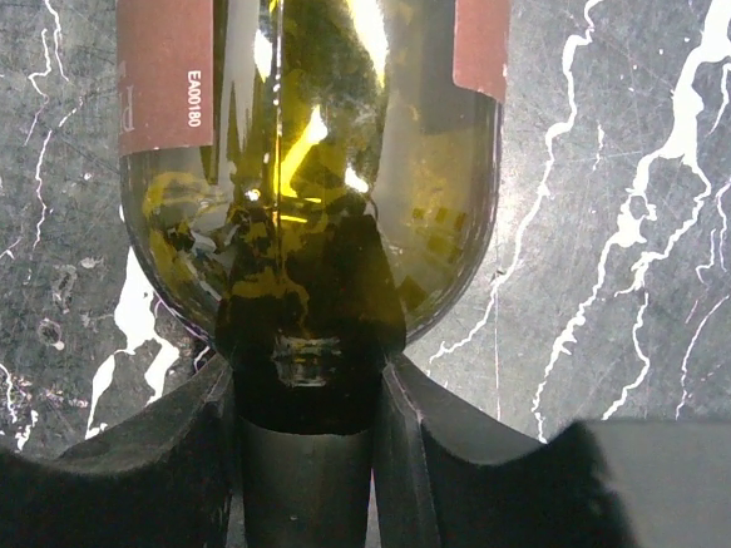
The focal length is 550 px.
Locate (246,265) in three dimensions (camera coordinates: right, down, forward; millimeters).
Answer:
(-22, -2, 97)

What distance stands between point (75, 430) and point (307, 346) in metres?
0.087

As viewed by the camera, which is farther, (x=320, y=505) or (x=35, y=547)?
(x=320, y=505)

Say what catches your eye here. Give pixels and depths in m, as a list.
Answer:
- bottle [311, 161]: 0.092 m

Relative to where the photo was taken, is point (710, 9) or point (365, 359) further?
point (710, 9)

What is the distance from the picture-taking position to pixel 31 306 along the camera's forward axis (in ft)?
0.459

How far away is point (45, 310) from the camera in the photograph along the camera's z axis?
14.1cm

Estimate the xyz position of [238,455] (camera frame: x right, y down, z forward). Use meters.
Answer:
(-0.027, 0.039, 0.114)

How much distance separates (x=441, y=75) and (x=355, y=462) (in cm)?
7.7

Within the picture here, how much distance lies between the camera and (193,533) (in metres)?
0.072

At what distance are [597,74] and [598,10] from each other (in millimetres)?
17

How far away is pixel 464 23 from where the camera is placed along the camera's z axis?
99mm

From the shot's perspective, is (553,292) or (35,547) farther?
(553,292)

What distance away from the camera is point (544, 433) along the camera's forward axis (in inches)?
6.69

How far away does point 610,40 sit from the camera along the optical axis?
6.24 inches

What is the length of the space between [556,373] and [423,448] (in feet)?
0.342

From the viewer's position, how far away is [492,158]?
112 millimetres

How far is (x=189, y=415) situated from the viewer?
87mm
